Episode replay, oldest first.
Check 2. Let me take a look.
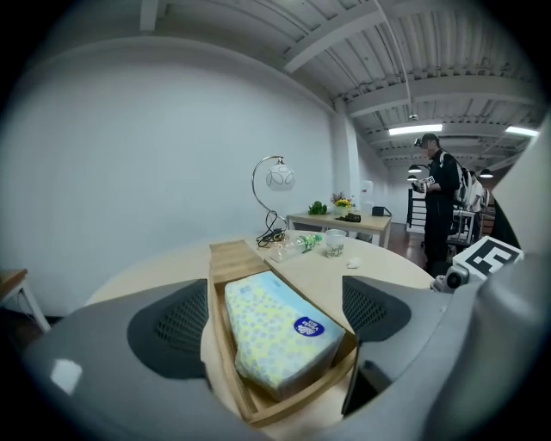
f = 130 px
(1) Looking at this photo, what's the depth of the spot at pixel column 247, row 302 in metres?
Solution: 0.13 m.
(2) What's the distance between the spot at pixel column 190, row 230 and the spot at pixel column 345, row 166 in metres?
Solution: 2.48 m.
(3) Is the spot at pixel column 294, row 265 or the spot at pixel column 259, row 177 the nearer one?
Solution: The spot at pixel column 294, row 265.
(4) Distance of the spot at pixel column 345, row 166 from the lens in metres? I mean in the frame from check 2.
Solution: 2.10 m.
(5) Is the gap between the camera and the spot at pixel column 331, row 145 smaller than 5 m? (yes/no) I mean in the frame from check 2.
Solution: Yes.
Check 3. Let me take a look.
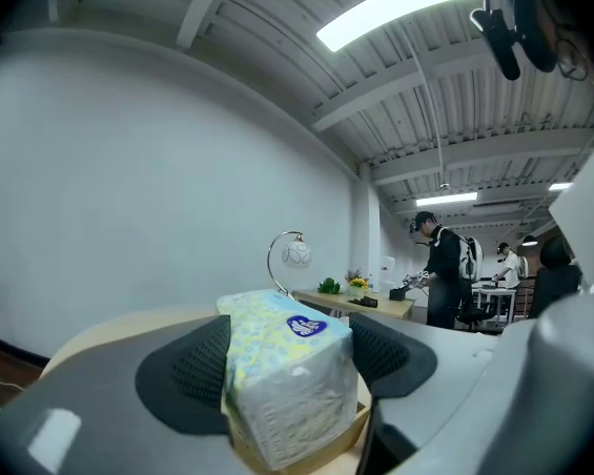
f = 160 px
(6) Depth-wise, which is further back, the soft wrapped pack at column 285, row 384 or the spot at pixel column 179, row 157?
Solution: The spot at pixel column 179, row 157.
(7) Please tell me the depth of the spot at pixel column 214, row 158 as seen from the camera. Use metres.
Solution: 1.12 m.
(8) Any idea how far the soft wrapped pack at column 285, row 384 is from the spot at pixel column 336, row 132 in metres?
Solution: 2.87 m.
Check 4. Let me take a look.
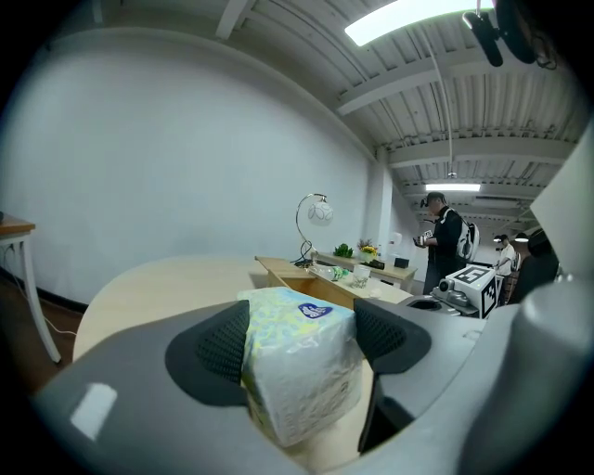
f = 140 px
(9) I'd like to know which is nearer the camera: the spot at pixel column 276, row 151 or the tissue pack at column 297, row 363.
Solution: The tissue pack at column 297, row 363.
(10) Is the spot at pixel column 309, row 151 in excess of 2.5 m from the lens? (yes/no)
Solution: No.
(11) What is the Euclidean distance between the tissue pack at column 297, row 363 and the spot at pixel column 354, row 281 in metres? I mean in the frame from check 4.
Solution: 0.53 m.
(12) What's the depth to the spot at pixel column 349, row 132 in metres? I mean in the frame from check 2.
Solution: 1.99 m.
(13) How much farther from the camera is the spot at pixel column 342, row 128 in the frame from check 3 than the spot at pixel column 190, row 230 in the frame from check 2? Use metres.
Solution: 1.20 m.
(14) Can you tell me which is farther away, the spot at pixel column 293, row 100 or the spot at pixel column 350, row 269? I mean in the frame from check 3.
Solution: The spot at pixel column 350, row 269.
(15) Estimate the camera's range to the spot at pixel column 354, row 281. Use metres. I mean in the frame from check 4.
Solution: 0.52 m.
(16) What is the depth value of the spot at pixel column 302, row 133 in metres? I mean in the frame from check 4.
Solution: 1.41 m.
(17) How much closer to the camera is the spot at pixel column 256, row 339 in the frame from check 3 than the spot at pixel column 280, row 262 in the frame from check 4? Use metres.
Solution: 0.38 m.
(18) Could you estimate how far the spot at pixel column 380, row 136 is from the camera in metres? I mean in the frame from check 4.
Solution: 2.16 m.
